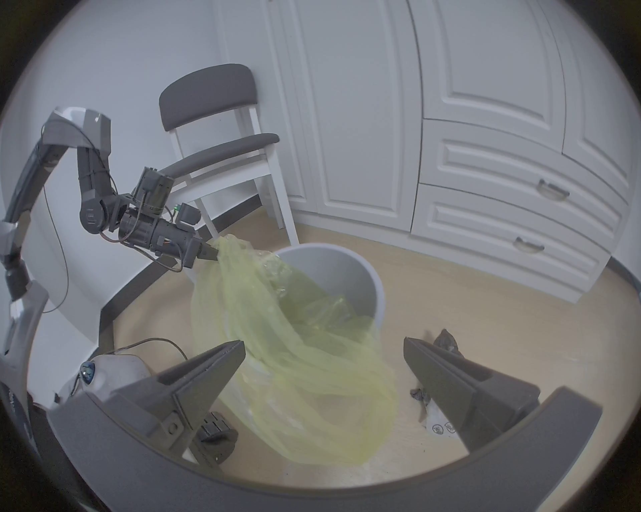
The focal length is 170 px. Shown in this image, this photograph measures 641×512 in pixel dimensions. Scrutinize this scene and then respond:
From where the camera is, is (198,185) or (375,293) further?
(198,185)

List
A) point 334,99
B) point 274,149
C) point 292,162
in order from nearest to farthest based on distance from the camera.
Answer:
point 274,149 → point 334,99 → point 292,162

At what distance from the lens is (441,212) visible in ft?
1.511

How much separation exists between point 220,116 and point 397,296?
124.0cm

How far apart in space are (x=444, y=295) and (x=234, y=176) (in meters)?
0.660

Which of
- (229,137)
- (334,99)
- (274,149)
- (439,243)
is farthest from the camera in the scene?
(229,137)

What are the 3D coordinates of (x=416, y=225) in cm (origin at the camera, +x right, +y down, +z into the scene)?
(32.5, -10.6, 53.7)

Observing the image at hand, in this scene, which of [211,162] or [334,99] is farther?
[334,99]

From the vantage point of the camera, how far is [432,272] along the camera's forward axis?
1.731ft

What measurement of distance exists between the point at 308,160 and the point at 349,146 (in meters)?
0.179

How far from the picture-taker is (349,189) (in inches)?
23.97

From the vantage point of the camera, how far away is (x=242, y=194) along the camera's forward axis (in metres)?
1.045

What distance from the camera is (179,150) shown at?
0.500 metres

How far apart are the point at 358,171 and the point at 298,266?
40.4 cm

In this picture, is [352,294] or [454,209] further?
[454,209]

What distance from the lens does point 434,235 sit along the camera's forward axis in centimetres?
51.8

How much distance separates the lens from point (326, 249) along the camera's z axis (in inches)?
12.30

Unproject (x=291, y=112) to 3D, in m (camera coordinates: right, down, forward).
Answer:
(-0.106, -0.524, 0.514)

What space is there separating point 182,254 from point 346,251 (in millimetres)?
276

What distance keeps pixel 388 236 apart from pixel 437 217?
202mm

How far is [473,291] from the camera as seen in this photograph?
0.434 m

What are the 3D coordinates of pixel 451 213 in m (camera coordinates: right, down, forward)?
(0.400, -0.130, 0.444)

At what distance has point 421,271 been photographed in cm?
54.0
